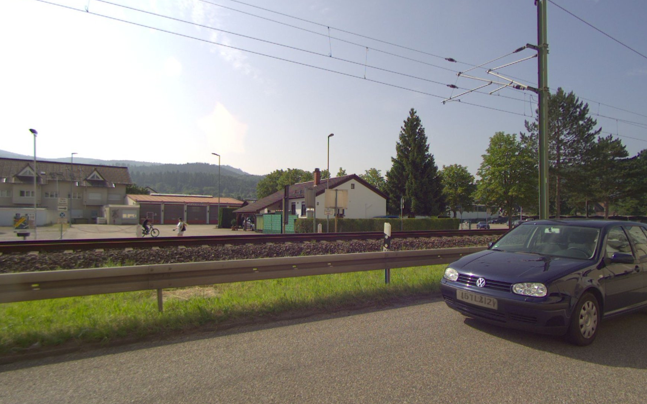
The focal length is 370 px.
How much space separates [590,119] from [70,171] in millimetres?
85643

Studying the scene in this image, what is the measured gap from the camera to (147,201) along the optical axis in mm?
66369

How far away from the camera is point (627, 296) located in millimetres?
5011

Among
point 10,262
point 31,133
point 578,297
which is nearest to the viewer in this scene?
point 578,297

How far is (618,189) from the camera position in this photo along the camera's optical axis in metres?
53.2

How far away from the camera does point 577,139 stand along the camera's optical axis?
4448 centimetres

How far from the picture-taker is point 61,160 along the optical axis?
241 ft

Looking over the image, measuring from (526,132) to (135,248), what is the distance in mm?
51300

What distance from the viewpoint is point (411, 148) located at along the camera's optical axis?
43.1 m

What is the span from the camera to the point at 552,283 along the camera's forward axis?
16.4 feet

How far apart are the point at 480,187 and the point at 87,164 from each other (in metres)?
73.8

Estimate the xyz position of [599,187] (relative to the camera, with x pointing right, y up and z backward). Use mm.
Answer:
(37345, 1828, -51267)

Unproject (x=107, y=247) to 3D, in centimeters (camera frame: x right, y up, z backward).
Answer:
(-533, -107, -902)

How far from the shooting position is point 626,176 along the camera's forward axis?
54513 millimetres

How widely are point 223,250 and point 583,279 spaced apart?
7.47m

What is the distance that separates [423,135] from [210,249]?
37.9 metres

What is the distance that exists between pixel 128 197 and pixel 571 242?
75.6 m

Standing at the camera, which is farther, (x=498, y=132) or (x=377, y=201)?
(x=498, y=132)

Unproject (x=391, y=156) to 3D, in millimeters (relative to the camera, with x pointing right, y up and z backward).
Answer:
(8052, 5270, -44707)

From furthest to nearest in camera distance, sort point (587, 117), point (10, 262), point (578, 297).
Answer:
point (587, 117) → point (10, 262) → point (578, 297)

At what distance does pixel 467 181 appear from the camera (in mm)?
50618

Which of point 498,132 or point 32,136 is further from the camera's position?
point 498,132

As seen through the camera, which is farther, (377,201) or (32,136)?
(377,201)
